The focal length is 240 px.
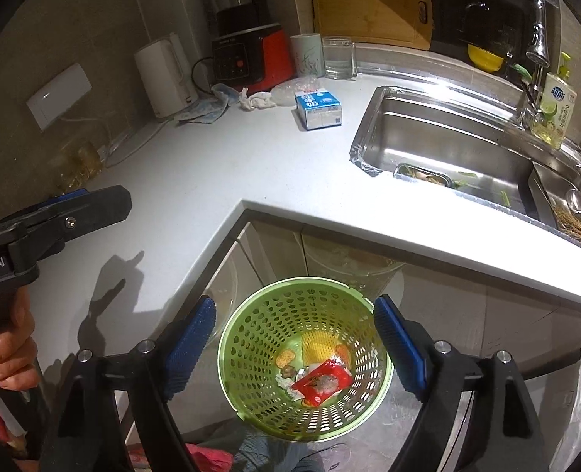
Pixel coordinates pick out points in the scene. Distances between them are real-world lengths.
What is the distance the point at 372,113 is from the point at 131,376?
50.0cm

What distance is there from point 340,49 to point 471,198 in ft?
1.741

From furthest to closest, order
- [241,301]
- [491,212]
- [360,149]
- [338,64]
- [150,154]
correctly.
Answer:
[338,64], [150,154], [241,301], [360,149], [491,212]

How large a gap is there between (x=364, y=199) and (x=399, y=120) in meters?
0.437

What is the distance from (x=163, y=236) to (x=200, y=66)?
592 mm

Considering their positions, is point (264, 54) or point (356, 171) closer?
point (356, 171)

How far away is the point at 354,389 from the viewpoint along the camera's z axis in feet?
1.372

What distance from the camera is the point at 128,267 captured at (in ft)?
0.866

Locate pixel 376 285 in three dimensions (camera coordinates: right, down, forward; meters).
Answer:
(0.138, 0.079, 0.360)

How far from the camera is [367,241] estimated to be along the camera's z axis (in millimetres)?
272

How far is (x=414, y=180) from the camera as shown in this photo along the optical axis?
0.278 metres

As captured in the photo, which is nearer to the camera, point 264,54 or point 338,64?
point 264,54

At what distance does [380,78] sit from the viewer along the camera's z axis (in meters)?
0.545

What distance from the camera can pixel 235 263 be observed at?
13.63 inches

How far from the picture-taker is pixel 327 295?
40.6cm

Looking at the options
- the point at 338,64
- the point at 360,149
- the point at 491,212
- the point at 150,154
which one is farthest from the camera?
the point at 338,64

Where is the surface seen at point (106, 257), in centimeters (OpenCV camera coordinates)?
(-28.0, 3.3, 28.3)

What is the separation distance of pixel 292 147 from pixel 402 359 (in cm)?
34.2

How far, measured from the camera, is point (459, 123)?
1.507 feet

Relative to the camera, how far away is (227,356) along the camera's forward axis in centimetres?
33.7

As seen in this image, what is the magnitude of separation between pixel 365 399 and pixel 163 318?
0.318 meters

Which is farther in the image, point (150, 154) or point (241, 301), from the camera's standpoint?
point (150, 154)

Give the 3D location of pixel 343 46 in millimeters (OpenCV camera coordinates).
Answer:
(139, -508, 476)
